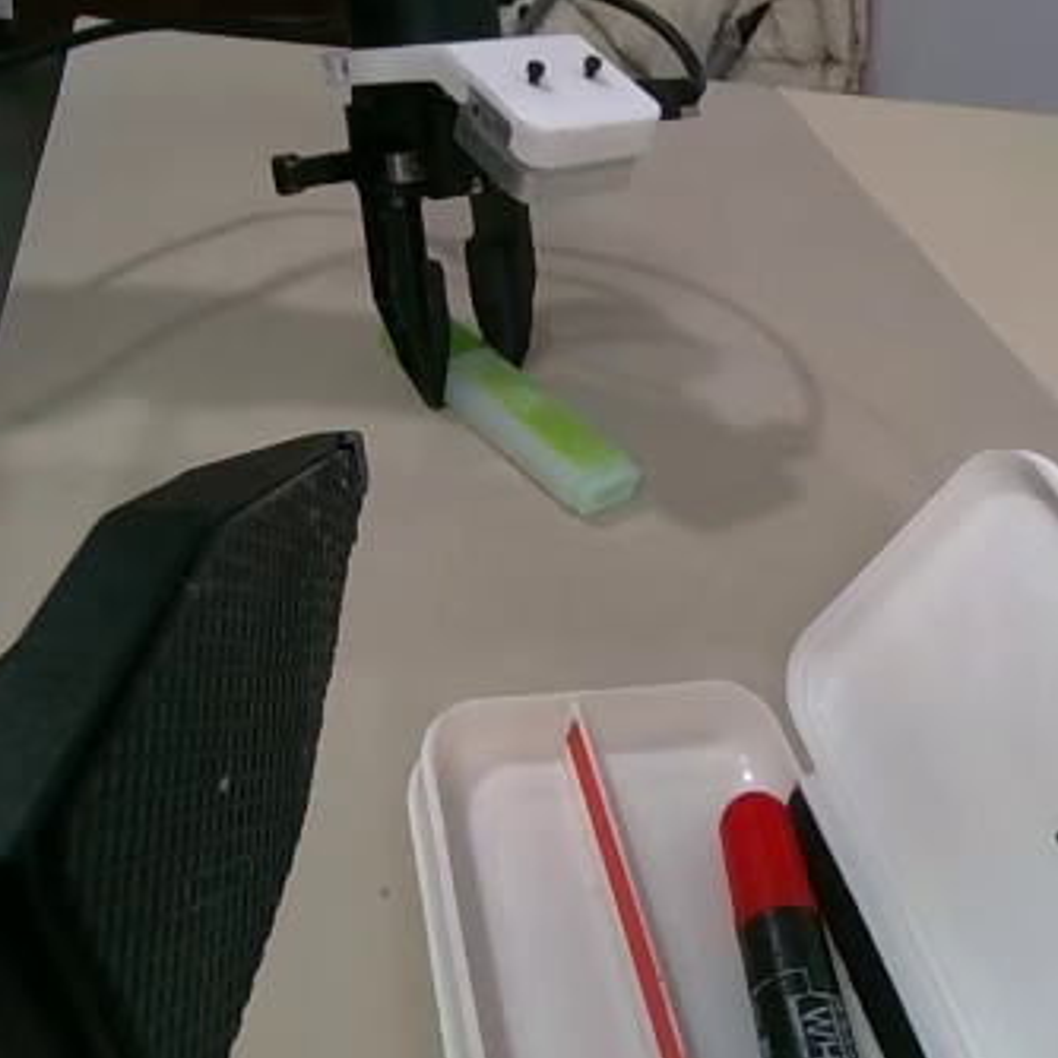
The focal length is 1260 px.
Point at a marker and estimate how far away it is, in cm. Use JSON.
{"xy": [793, 993], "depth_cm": 25.1}
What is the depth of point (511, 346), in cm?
43.4
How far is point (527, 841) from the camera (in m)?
0.29
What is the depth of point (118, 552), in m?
0.07
